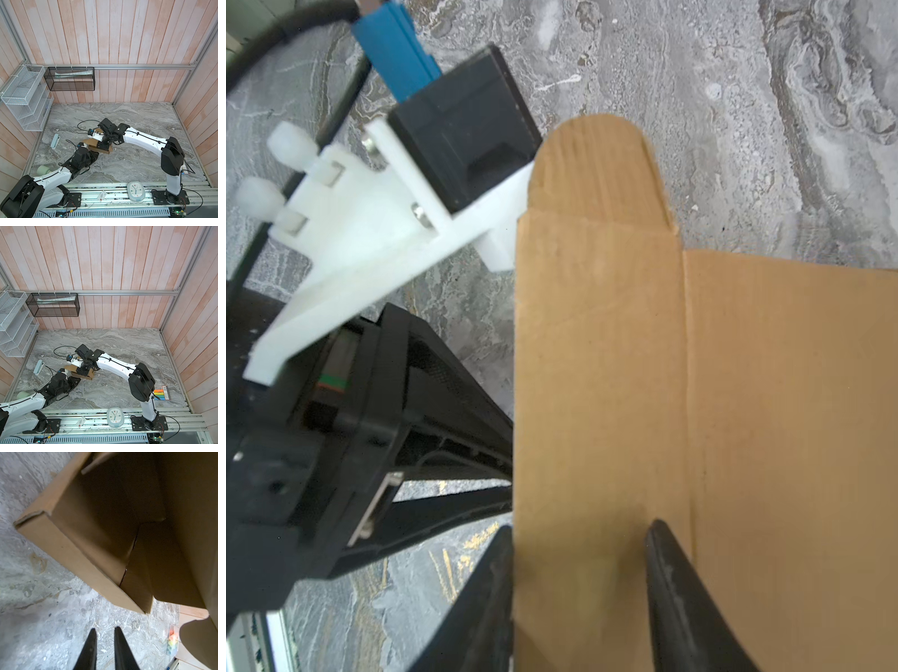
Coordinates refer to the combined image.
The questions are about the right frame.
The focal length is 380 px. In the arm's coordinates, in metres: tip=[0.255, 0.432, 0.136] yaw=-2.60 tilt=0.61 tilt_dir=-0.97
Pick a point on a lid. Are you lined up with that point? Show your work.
Lid: pixel (825, 437)
Where the gripper would land, going straight down: (587, 545)
Error right in the image ~ 0.078 m
Error up in the image ~ 0.022 m
Image right, in the arm's axes = (cos(yaw), sin(yaw)) = (cos(-2.60), sin(-2.60)) = (-0.857, -0.516)
Image up, in the arm's axes = (-sin(yaw), cos(yaw)) = (0.516, -0.857)
Move = error right * image right + error up * image up = 0.078 * (-0.857, -0.516) + 0.022 * (0.516, -0.857) = (-0.055, -0.059) m
Target = tip + move = (0.255, 0.432) + (-0.055, -0.059) = (0.200, 0.373) m
Length of the move = sqrt((-0.055)**2 + (-0.059)**2) = 0.081 m
Lined up (within 0.02 m)? 0.081 >= 0.02, so no
